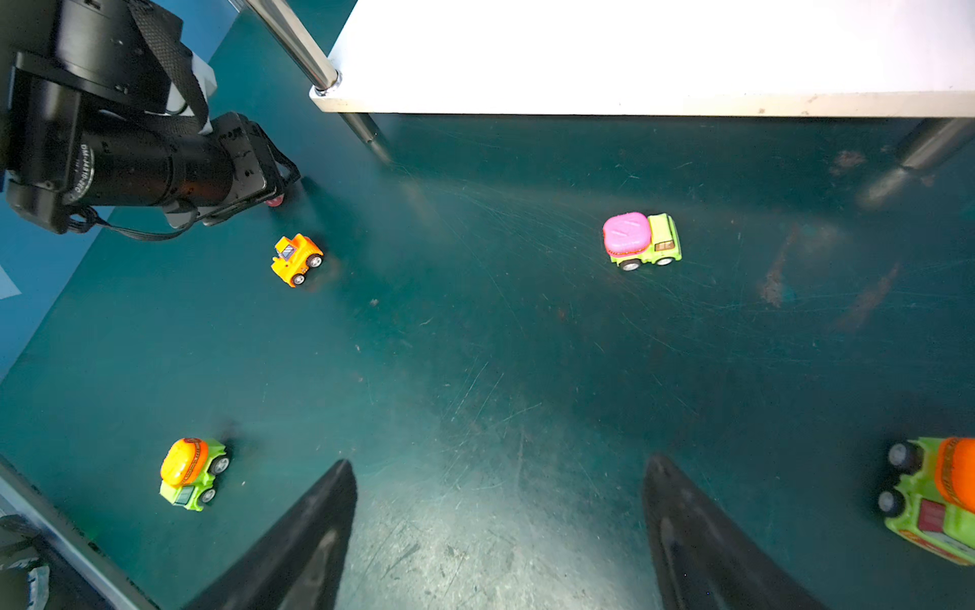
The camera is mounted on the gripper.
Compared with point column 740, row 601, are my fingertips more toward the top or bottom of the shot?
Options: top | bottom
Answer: top
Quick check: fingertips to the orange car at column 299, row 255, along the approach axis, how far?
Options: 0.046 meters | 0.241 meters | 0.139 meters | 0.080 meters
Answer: 0.241 meters
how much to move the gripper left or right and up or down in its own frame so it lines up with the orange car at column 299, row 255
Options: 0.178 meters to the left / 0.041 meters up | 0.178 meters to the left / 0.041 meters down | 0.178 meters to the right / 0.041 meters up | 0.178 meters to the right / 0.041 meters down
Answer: 0.178 meters to the left / 0.041 meters down
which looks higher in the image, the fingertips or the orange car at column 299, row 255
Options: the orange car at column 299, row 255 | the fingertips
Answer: the orange car at column 299, row 255
